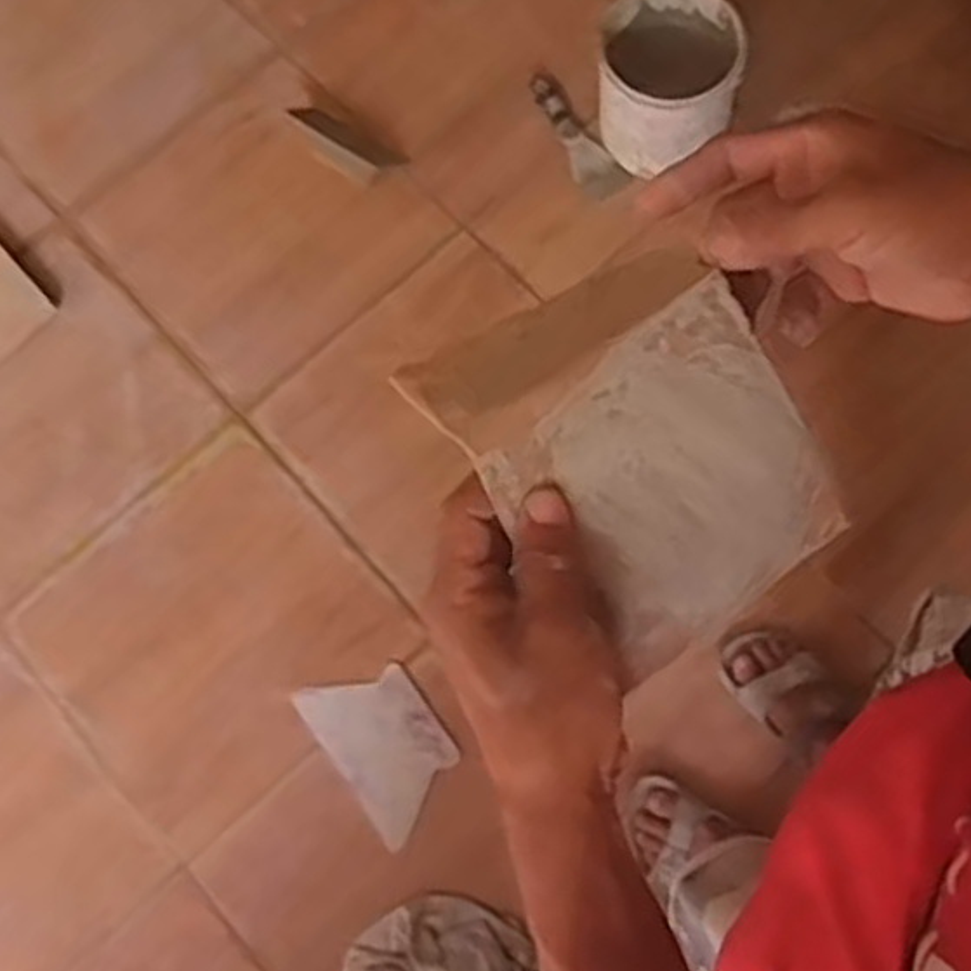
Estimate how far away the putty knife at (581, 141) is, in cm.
161.6
